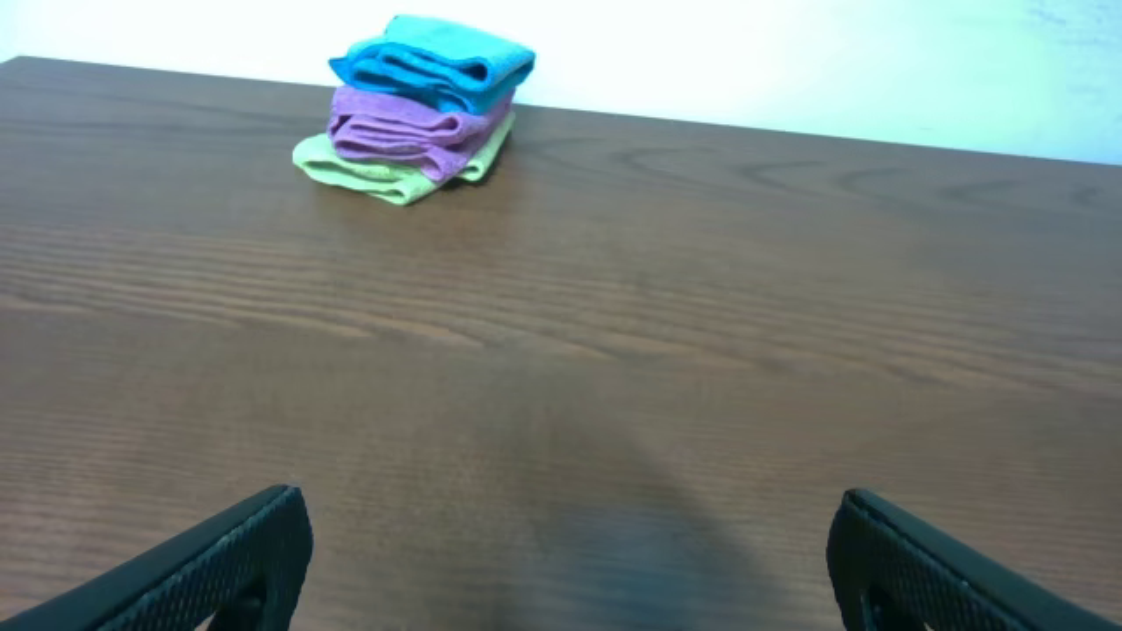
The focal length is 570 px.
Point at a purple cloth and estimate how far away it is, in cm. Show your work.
Location: (383, 128)
Opposite edges: (328, 131), (487, 138)
Apparent size = √((487 - 328)² + (138 - 131)²) = 159 px
Physical size ≈ 11.9 cm
Distance = focal length · physical size / apparent size = 570 · 11.9 / 159 = 42.7 cm
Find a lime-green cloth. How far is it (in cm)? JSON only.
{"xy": [395, 183], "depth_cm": 42.1}
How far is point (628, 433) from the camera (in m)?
0.289
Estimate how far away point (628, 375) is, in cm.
31.8
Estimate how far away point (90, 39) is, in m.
0.555
